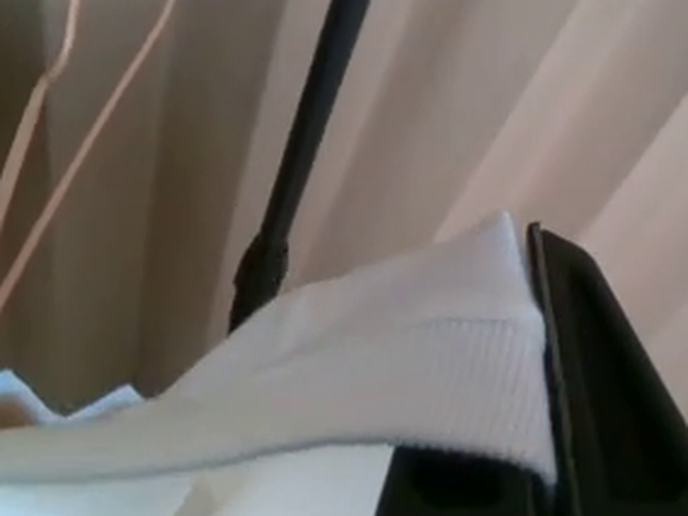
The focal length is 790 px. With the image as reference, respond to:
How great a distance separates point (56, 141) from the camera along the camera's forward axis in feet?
2.925

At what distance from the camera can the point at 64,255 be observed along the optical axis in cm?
102.3

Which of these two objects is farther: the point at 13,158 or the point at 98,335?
the point at 98,335

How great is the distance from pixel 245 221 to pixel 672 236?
1.644 ft

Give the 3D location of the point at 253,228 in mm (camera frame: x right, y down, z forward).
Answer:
(-100, -33, 945)

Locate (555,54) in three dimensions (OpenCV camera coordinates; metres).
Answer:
(0.205, -0.195, 0.735)

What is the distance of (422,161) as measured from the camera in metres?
0.878

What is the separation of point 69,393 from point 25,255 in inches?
11.38

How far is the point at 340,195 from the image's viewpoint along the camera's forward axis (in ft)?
3.204

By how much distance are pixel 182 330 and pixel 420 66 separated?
53.0 centimetres

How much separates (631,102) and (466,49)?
0.175 metres

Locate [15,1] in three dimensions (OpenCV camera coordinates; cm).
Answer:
(-29.4, -23.4, 77.5)

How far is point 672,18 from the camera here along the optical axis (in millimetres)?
689

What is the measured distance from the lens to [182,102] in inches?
33.69

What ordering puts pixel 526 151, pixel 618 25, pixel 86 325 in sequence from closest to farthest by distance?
pixel 618 25
pixel 526 151
pixel 86 325

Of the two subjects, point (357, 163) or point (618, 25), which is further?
point (357, 163)

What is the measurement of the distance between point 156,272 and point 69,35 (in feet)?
1.217

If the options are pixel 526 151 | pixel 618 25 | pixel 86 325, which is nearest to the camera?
pixel 618 25

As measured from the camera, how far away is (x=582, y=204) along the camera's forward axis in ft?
2.859

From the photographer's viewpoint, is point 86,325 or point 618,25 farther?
point 86,325

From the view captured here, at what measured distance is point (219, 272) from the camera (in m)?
1.003

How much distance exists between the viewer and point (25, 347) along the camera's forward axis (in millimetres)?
1203

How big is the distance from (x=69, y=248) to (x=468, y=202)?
0.492 metres
